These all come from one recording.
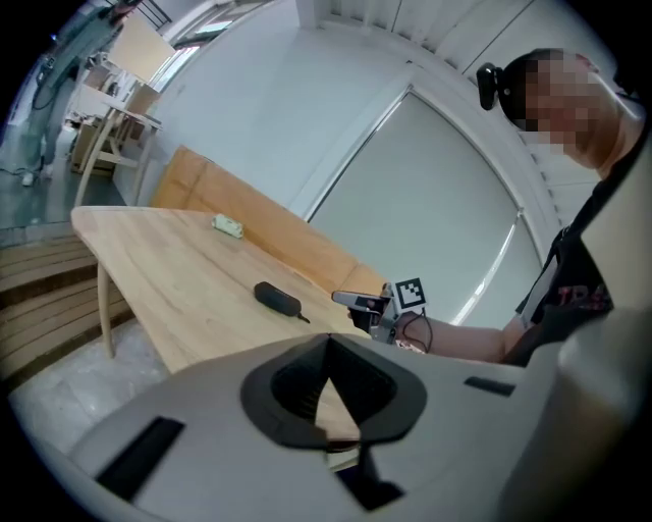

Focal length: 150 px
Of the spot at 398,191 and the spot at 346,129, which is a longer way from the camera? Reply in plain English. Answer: The spot at 398,191 is further away.
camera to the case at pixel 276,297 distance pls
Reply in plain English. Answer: Close to 449 mm.
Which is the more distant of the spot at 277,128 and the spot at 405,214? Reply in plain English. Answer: The spot at 405,214 sits farther back.
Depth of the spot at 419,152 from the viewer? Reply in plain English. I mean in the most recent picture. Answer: Close to 947 mm.
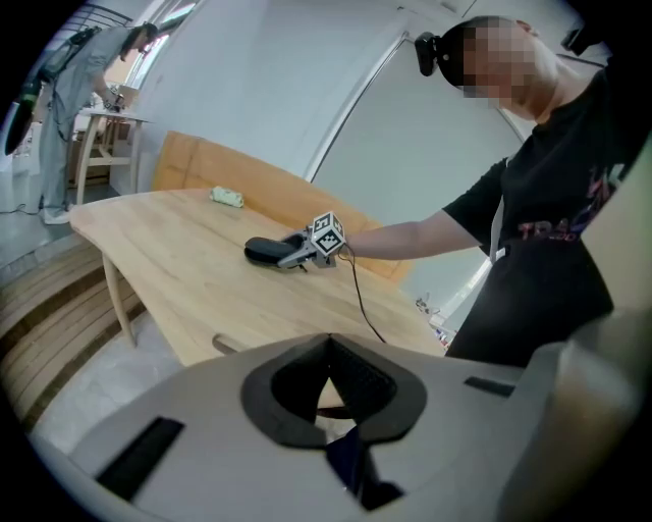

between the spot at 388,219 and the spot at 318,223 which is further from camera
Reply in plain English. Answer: The spot at 388,219 is the farther one.
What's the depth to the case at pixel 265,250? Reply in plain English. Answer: I'd say 407 mm.
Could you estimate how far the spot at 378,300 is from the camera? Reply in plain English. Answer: I'd say 628 mm.
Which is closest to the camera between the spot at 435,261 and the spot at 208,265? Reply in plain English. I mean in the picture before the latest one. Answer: The spot at 208,265.
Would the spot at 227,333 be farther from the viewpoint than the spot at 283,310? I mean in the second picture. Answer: No.
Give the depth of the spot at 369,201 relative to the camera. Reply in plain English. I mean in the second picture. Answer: Roughly 950 mm.
